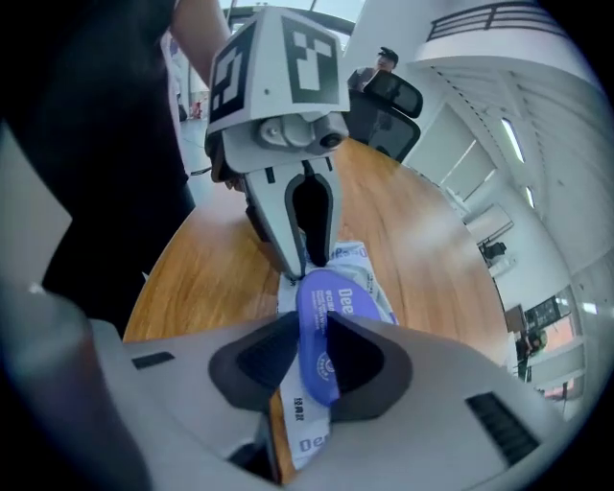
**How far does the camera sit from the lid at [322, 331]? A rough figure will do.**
11 centimeters

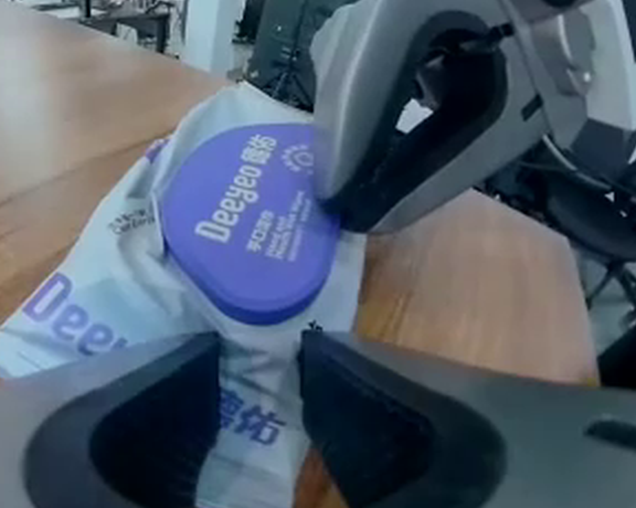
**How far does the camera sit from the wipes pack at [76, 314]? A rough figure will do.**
9 centimeters

